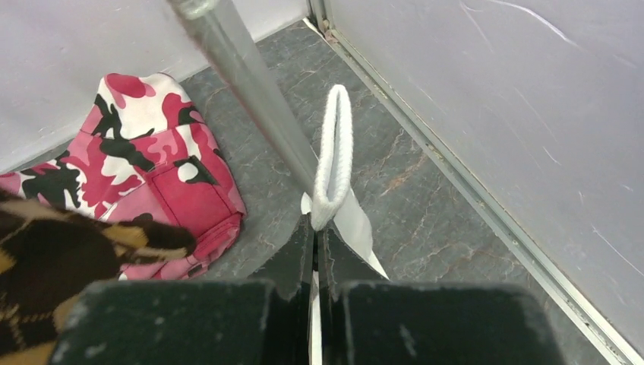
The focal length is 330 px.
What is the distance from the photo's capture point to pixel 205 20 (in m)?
0.126

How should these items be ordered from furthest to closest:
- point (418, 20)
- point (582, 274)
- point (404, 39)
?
point (404, 39), point (418, 20), point (582, 274)

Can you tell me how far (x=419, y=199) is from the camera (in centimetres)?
34.3

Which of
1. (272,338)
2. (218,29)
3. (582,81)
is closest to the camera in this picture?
(272,338)

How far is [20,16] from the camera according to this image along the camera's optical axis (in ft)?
1.261

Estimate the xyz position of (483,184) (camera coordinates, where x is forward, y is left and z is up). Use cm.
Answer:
(35.9, -17.9, -0.1)

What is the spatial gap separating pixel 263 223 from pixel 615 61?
0.311 meters

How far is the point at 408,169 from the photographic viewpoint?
360 millimetres

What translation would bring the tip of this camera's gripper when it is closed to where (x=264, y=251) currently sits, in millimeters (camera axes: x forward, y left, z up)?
(197, 57, -55)

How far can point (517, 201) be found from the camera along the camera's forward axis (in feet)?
1.062

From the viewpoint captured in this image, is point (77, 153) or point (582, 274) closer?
point (582, 274)

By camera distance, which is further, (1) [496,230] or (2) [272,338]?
(1) [496,230]

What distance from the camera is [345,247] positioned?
102 millimetres

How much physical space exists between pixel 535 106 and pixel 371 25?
25.3 cm

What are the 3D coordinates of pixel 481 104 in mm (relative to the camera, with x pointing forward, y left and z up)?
(305, -151, 74)

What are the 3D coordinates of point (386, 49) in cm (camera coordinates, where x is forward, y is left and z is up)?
(42.2, -8.6, 17.4)

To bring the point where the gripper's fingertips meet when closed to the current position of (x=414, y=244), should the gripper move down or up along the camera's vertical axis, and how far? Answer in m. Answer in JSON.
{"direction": "down", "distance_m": 0.043}

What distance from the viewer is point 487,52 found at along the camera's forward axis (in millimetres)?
264

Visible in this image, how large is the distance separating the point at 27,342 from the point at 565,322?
36.0 cm

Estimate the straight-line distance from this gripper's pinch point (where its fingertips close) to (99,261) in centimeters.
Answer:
12.5

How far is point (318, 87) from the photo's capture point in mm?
441

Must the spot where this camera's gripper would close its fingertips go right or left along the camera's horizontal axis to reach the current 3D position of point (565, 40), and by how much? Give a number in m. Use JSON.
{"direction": "right", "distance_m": 0.153}

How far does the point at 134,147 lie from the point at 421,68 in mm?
356

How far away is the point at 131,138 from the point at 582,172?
18.45 inches

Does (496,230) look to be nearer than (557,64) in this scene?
No

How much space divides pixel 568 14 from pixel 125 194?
42.5 cm

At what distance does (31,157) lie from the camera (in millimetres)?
486
